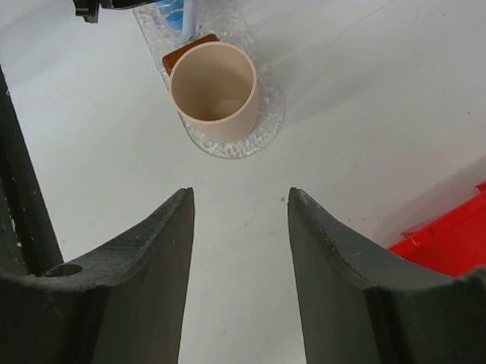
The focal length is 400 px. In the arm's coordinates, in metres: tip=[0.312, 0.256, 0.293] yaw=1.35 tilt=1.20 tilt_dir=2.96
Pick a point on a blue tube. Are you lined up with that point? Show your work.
Blue tube: pixel (173, 12)
Spot straight below the gripper: (273, 248)
Offset right in the picture ≈ -0.096 m
Offset up in the picture ≈ 0.241 m
Picture right, in the arm's axes = (cos(yaw), sin(yaw)) = (cos(1.35), sin(1.35)) = (0.219, 0.976)
Picture up, in the arm's axes = (-sin(yaw), cos(yaw)) = (-0.976, 0.219)
Move = offset right × picture right + offset up × picture up = -0.096 × (0.219, 0.976) + 0.241 × (-0.976, 0.219) = (-0.256, -0.041) m
New position = tip + move = (0.312, 0.256) + (-0.256, -0.041) = (0.056, 0.215) m
Length of the move = √((-0.256)² + (-0.041)²) = 0.259 m
Lined up (within 0.02 m)? 0.259 ≥ 0.02, so no
